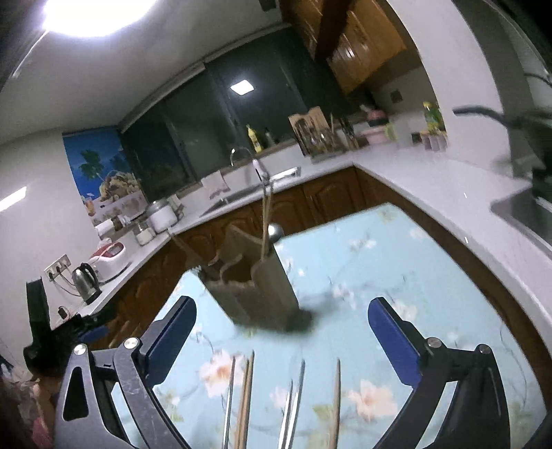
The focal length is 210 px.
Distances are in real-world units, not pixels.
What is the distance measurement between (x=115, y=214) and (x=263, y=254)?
213.7 centimetres

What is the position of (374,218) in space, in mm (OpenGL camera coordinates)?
(266, 52, -562)

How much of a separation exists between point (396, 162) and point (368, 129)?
2.428ft

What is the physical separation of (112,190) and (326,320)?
236.8 centimetres

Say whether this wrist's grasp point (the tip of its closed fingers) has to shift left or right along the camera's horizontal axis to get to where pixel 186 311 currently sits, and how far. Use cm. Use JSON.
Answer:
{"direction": "left", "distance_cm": 4.9}

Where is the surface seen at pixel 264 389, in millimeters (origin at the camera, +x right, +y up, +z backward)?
(-23, -224, -253)

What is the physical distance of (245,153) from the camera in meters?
1.808

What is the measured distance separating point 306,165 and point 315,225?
0.581 meters

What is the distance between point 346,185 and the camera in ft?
4.181

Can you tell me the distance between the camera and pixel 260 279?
310 mm

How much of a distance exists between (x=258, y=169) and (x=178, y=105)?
125.1 centimetres

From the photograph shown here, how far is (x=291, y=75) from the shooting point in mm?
1553

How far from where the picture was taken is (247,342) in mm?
358

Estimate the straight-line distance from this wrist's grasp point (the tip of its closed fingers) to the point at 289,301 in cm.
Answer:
24.7

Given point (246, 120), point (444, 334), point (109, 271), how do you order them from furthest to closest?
point (246, 120), point (109, 271), point (444, 334)

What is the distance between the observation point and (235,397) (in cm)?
25.2

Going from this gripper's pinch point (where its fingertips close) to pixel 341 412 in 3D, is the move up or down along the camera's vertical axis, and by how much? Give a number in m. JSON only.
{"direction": "down", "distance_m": 0.175}

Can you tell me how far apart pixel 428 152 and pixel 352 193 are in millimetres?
594

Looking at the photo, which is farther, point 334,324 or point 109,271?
point 109,271

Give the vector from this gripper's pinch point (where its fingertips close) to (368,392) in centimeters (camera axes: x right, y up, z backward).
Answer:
(10.7, -15.4, -6.4)

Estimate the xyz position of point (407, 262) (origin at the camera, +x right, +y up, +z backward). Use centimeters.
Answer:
(24.8, -5.0, -36.1)

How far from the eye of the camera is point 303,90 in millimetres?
1597

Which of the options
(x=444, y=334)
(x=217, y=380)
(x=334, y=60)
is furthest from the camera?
(x=334, y=60)

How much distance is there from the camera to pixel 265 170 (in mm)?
1776

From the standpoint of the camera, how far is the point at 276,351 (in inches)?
12.48

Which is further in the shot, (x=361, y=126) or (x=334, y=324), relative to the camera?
(x=361, y=126)

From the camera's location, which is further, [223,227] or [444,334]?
[223,227]
